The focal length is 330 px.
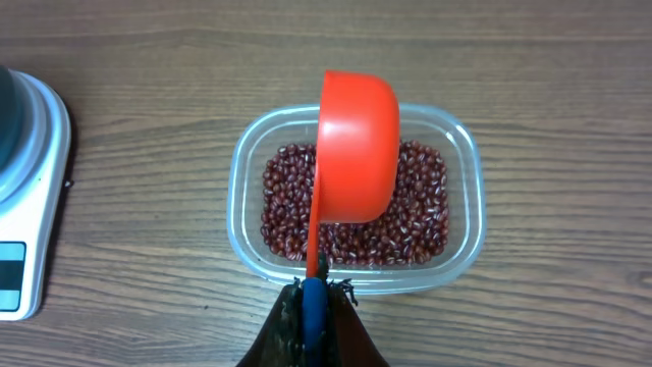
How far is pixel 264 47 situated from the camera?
0.325m

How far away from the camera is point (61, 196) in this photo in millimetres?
303

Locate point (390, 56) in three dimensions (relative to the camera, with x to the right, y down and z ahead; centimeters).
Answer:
(6.3, -11.8, 31.1)

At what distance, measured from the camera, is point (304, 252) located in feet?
0.788

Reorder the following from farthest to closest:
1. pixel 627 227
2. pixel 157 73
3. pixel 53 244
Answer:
1. pixel 157 73
2. pixel 53 244
3. pixel 627 227

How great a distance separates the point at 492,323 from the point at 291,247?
0.162 meters

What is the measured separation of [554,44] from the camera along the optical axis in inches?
11.85

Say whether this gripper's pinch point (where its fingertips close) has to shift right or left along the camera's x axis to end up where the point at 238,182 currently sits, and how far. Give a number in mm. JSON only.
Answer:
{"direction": "left", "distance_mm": 54}

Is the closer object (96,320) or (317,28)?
(96,320)

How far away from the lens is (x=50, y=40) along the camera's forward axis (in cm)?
35.0

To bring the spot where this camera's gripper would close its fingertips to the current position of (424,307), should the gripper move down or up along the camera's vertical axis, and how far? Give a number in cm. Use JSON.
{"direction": "down", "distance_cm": 6.2}

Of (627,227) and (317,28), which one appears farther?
(317,28)

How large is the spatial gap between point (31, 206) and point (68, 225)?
3.2 centimetres

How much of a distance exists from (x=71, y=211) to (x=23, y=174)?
4.6 cm

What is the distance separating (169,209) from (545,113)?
0.339m

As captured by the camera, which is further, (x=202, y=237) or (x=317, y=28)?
(x=317, y=28)

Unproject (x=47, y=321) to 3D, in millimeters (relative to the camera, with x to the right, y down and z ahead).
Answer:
(-232, 117, 275)

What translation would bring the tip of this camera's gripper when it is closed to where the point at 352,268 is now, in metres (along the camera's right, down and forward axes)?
(0.021, 0.027, 0.142)

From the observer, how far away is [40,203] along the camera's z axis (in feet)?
0.915

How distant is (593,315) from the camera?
243mm

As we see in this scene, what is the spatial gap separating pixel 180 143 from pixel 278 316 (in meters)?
0.273

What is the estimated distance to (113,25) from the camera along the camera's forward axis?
1.140 feet

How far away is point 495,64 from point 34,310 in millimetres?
451

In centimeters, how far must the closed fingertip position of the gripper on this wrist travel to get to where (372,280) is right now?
10.8

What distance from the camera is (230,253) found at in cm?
27.7

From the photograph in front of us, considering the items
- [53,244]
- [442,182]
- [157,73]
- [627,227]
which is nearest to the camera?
[442,182]

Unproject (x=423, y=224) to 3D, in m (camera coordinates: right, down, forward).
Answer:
(0.070, 0.030, 0.231)
